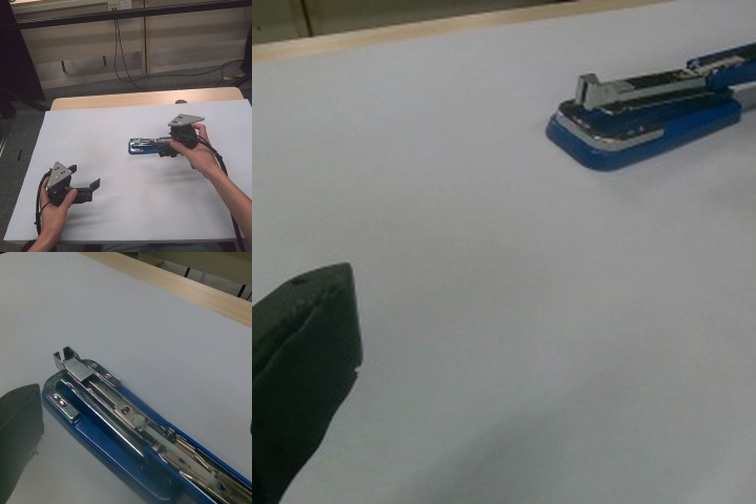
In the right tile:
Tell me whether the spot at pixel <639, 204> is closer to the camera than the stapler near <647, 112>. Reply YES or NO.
YES
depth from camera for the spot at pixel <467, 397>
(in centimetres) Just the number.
15.4
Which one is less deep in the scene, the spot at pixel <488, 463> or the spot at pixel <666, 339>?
spot at pixel <488, 463>
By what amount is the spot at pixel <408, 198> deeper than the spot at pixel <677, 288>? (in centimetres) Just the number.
3.7
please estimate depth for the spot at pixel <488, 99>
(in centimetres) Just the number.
30.8
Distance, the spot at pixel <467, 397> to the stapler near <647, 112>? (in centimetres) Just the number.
19.9
